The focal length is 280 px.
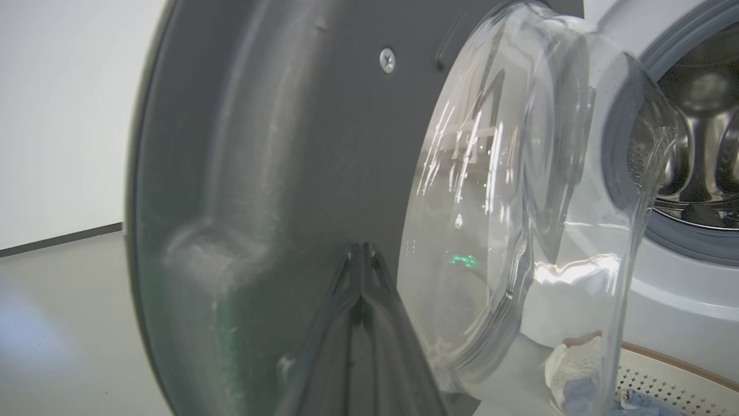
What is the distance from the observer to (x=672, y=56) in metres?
0.282

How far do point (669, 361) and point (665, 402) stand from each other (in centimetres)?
6.0

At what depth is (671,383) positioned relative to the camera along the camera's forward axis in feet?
1.323

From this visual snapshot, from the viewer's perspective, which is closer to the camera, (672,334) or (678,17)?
(678,17)

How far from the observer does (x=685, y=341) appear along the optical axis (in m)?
0.399

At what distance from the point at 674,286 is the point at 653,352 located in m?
0.114

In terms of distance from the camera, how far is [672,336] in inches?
15.95

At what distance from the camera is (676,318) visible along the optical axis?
0.394m

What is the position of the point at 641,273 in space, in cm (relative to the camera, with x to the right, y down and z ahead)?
(39.8, 10.0, 40.6)

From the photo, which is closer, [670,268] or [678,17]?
[678,17]

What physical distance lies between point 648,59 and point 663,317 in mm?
368

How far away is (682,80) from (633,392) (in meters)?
0.459

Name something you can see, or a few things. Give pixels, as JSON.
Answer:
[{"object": "washing machine door", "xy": [259, 174]}]

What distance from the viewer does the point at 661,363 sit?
1.352ft

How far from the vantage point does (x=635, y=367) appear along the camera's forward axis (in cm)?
43.2

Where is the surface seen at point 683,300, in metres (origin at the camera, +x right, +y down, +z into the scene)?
(0.443, 0.135, 0.381)

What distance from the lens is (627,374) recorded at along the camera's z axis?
43.9 centimetres
